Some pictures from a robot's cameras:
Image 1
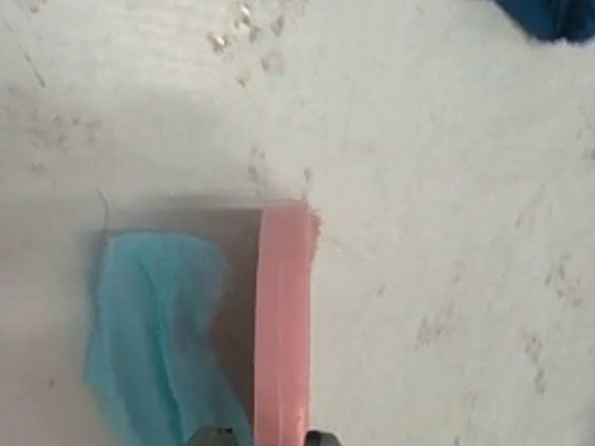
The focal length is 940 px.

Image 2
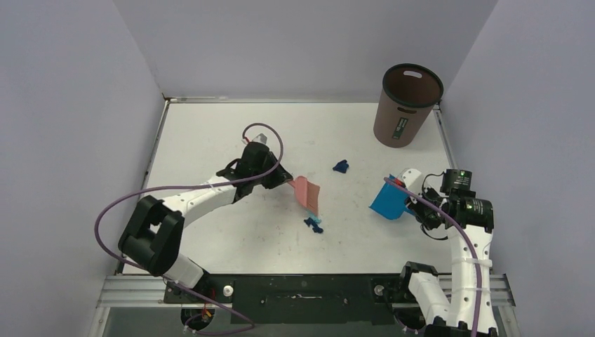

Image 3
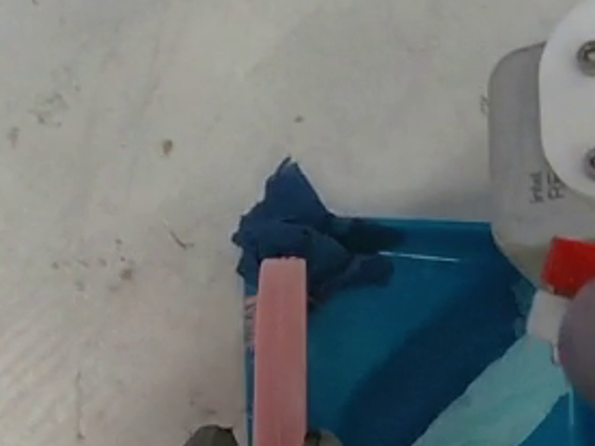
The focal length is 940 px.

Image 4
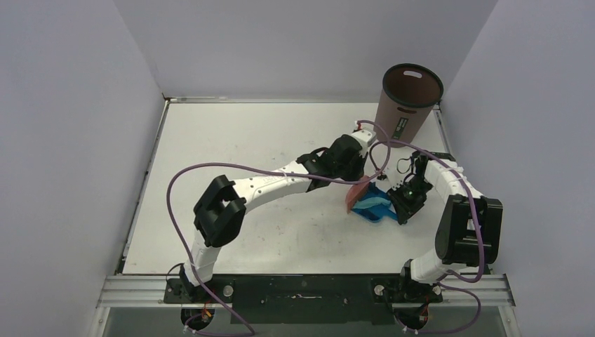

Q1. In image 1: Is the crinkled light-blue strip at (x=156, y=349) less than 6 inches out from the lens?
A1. Nope

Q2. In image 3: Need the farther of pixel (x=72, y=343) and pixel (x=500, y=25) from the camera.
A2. Pixel (x=500, y=25) sits farther back.

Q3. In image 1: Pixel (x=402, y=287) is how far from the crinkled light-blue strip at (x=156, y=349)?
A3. About 3.8 inches apart.

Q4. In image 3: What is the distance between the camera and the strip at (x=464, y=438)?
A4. It's about 11.1 inches away.

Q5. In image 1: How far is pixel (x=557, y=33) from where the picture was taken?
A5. Maybe 12.8 inches.

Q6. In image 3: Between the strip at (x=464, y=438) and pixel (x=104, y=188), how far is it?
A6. Roughly 5.3 inches in a straight line.

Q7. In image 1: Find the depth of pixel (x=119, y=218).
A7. The depth is 9.4 inches.

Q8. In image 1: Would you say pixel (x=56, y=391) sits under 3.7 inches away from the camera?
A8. Nope

